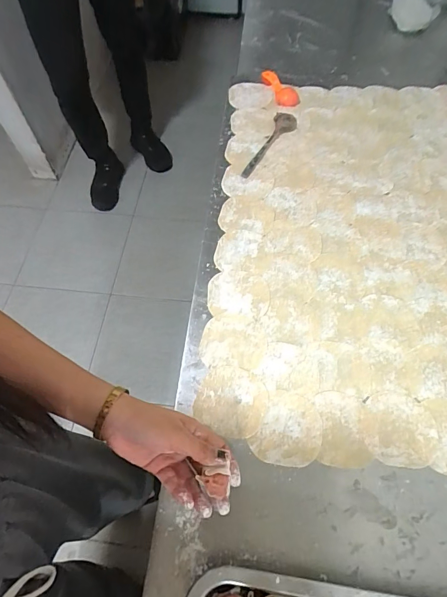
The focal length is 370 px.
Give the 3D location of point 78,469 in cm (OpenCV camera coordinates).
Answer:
(-19.3, 22.8, 48.8)

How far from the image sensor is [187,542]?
1.232 ft

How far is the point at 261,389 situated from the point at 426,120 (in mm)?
572

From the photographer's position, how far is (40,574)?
330 millimetres

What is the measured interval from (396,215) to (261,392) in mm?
348

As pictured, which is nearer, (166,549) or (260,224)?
(166,549)

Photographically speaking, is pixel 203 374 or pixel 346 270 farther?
pixel 346 270

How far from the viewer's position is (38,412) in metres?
0.30

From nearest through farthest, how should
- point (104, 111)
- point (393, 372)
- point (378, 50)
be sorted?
point (393, 372) < point (378, 50) < point (104, 111)

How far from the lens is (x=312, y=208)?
574 millimetres

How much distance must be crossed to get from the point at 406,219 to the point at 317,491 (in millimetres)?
408

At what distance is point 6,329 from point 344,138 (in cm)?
59.9

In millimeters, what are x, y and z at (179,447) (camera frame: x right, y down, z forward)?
(-42, 142, 349)

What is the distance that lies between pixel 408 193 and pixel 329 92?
256 mm

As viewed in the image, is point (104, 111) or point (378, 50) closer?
point (378, 50)

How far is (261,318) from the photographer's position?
489mm

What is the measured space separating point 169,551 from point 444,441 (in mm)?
321

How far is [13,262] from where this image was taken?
64.98 inches

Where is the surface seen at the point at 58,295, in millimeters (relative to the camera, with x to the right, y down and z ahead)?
(-653, -11, 1447)

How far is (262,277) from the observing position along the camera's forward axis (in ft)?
1.70

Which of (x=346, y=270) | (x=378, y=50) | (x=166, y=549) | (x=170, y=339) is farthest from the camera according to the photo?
(x=170, y=339)

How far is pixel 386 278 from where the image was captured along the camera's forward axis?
1.685ft

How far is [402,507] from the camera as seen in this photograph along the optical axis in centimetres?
38.5
